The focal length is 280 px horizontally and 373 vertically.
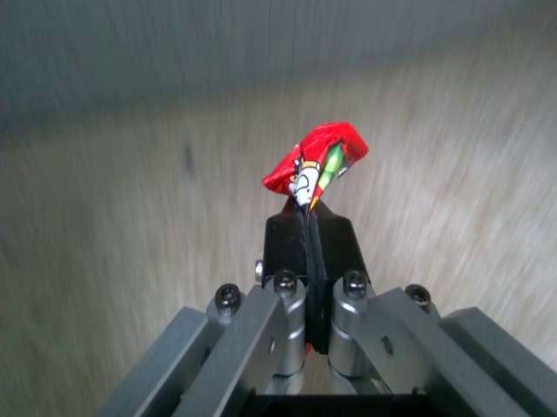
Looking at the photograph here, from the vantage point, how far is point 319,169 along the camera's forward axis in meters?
0.127

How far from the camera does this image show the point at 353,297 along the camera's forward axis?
91 mm

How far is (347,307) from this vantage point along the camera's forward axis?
3.50 inches

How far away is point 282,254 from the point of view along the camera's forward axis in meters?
0.108

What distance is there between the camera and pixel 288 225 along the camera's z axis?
4.68 inches
